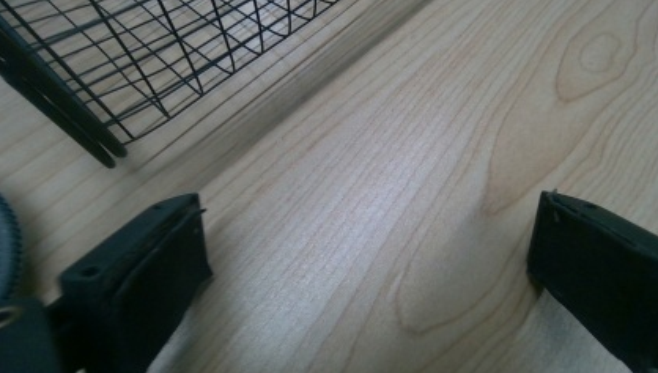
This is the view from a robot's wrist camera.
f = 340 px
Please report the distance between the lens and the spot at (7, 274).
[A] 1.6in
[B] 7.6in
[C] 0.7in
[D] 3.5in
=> D
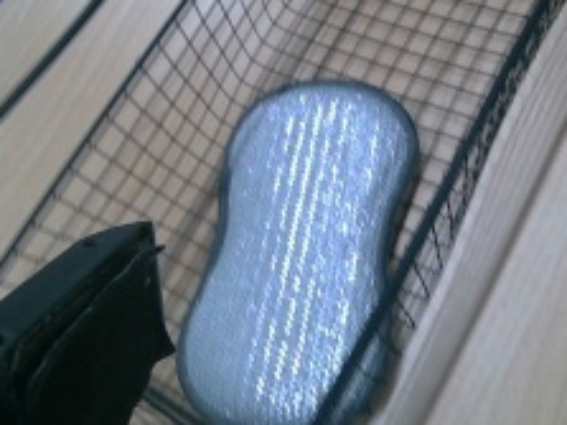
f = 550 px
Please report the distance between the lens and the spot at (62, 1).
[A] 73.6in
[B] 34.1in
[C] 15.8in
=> C
